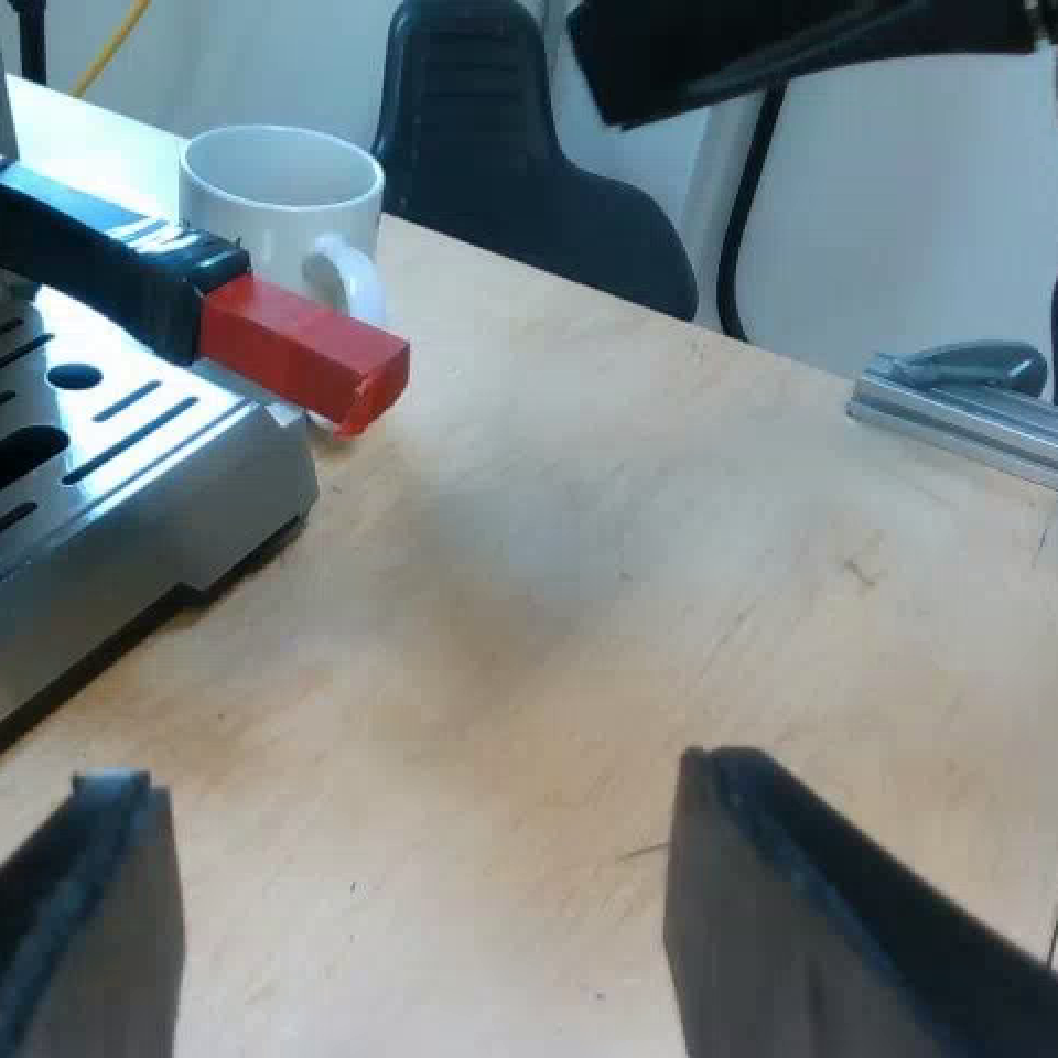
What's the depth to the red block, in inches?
11.5 inches
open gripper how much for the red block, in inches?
0.9 inches
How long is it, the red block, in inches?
1.9 inches
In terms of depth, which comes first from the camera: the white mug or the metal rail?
the white mug
